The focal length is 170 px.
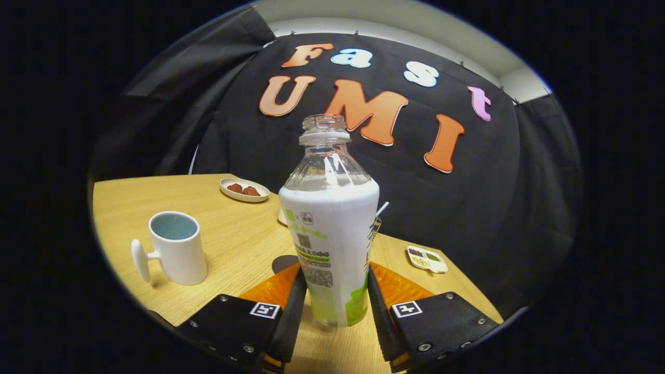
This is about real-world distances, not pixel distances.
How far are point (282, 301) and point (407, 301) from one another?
0.241 ft

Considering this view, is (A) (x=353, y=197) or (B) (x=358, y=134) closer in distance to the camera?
(A) (x=353, y=197)

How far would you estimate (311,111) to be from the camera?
0.663 metres

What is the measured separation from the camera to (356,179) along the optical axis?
0.086 metres

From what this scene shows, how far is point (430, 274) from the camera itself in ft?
1.235

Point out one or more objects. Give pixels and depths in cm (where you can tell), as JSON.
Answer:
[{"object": "uncapped juice bottle", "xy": [331, 234], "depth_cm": 8.3}, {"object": "white cup", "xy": [176, 250]}, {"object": "worktop", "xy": [228, 243], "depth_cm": 26.3}, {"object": "dark coaster", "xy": [283, 262], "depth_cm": 26.8}]

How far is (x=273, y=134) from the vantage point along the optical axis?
71.8cm

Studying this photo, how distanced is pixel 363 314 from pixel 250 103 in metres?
1.070

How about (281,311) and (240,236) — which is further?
(240,236)

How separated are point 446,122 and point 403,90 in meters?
0.247

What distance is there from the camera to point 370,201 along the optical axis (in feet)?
0.282

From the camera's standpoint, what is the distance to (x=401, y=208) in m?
0.635

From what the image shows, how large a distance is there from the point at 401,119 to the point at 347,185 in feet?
2.189

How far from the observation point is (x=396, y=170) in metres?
0.622

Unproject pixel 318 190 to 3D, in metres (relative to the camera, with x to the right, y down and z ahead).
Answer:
(-0.009, -0.002, 0.080)

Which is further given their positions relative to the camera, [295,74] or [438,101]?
[295,74]

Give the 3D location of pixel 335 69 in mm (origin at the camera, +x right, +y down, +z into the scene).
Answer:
(-8, -713, 632)

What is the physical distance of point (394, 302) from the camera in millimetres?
76
